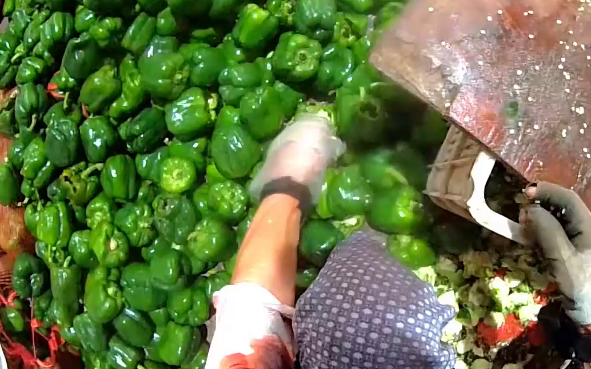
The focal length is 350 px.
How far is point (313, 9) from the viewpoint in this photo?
0.500 m

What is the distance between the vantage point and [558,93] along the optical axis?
269mm

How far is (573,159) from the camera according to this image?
0.875 ft

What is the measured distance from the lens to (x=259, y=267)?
1.066 ft

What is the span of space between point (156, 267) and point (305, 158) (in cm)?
31.1

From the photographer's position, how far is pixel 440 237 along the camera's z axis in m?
0.540

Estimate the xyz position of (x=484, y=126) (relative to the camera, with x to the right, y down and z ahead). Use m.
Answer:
(0.166, -0.056, 0.281)

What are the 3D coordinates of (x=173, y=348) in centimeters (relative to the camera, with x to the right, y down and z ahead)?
(-24.0, 27.9, 56.1)

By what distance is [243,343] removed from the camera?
26.6 cm

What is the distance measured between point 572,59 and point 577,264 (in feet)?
0.715

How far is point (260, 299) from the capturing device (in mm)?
300

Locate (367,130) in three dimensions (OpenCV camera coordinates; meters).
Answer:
(0.102, -0.080, 0.504)

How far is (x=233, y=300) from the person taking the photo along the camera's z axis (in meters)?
0.299

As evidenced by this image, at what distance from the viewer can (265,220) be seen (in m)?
0.366
